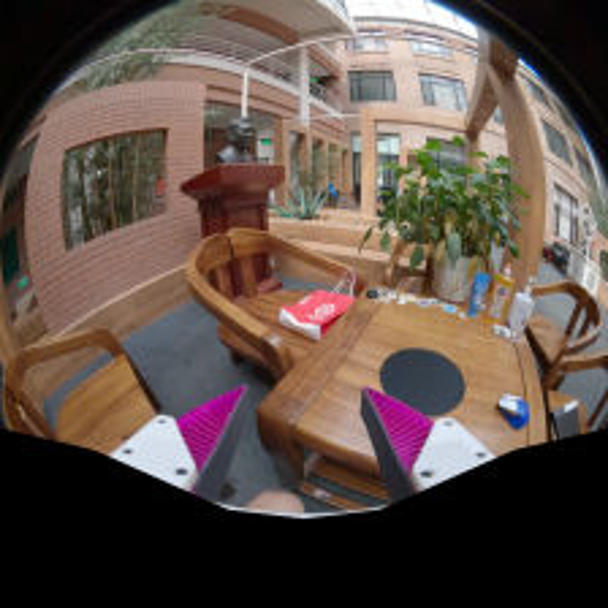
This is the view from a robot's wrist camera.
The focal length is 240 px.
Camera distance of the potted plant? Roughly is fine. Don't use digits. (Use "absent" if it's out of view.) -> Ninety-one centimetres
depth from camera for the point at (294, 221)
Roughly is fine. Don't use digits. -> Two hundred eighty-one centimetres
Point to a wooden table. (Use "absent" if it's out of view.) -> (340, 394)
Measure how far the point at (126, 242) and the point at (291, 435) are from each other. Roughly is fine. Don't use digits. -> One hundred eighty-six centimetres
